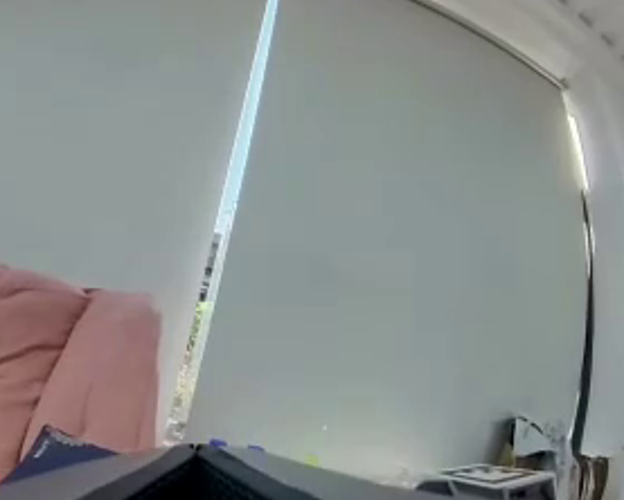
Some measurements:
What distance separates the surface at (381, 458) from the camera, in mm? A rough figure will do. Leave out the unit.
896

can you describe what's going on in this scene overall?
the view is mostly filled by large grey window blinds with a thin strip of daylight showing between them. there's a pink soft seat or cushion on the left with something dark blue in front of it, and a bit of clutter sits at the lower right. part of a dark gripper pokes in at the bottom.

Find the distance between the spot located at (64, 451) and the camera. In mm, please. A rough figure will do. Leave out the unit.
189

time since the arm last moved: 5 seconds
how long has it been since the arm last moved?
it's been 5 seconds since the arm last moved.

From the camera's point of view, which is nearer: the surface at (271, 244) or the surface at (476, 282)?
surface at (271, 244)

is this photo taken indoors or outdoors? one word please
indoors

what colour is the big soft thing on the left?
it's pink.

